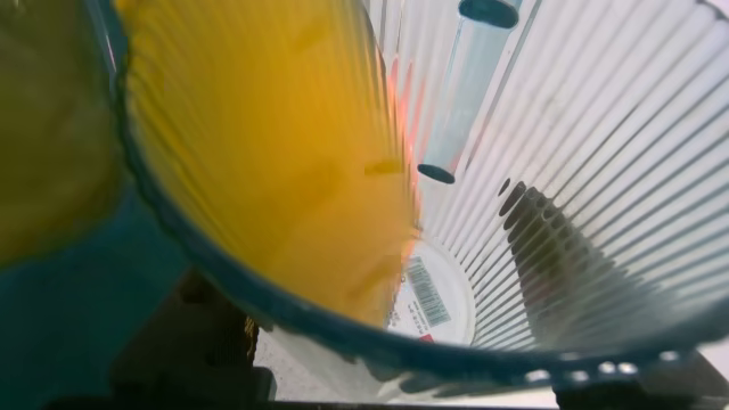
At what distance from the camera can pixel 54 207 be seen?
0.146 meters

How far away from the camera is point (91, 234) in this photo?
161 mm

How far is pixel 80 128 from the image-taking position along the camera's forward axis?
151 millimetres

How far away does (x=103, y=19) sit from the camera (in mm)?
149

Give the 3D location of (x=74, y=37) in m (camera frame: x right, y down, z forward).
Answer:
(-0.112, -0.067, 0.142)

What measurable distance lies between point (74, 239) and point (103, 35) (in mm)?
86

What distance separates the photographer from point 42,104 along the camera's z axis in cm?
13.9

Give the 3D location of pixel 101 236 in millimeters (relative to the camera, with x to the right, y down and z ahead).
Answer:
(-117, 12, 165)

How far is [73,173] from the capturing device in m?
0.151

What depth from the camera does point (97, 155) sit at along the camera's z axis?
0.159 m

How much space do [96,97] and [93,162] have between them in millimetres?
27

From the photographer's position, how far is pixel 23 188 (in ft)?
0.451

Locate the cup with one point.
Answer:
(592,148)

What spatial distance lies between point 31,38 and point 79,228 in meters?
0.074
